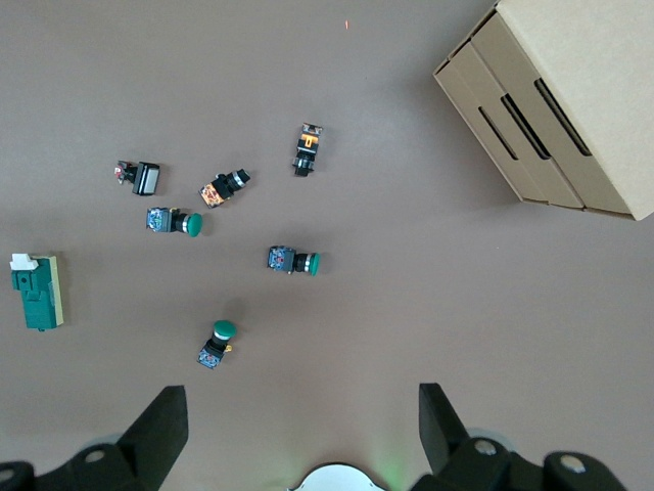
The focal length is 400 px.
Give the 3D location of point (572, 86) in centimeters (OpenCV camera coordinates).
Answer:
(21.9, -14.4, 35.2)

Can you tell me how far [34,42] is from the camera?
1.956 ft

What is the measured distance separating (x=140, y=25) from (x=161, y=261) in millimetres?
363

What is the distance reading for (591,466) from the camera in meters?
0.093

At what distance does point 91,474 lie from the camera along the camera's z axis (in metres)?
0.096

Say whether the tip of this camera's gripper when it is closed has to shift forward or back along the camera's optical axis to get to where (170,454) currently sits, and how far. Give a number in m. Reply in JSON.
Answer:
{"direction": "back", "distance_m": 0.030}

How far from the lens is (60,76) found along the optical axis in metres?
0.604

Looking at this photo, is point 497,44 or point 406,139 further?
point 406,139

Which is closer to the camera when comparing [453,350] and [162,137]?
[162,137]

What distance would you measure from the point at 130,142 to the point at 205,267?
9.03 inches

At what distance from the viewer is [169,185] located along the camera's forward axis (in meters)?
0.631

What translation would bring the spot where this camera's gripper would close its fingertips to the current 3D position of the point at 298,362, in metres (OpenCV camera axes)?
(-0.042, 0.140, 0.520)

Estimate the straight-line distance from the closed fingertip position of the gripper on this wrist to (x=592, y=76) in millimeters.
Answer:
375

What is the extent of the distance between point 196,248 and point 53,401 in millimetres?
403

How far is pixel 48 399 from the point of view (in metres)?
0.712

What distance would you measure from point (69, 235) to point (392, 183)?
0.538 m

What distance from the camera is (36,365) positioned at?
0.699 m

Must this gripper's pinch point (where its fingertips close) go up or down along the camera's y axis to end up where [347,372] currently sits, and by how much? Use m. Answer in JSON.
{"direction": "down", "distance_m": 0.158}

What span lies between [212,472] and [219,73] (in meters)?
0.697

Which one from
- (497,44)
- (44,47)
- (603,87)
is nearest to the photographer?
(603,87)

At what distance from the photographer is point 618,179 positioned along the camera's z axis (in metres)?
0.365

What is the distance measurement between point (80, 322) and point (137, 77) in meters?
0.423

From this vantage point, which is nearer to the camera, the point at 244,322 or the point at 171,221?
the point at 171,221

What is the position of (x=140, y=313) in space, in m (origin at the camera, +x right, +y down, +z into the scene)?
(-0.324, 0.114, 0.675)

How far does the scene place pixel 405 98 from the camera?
0.595 meters

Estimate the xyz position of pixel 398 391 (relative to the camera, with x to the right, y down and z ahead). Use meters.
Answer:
(0.120, 0.251, 0.688)

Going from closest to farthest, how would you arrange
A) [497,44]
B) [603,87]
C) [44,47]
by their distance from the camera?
[603,87]
[497,44]
[44,47]
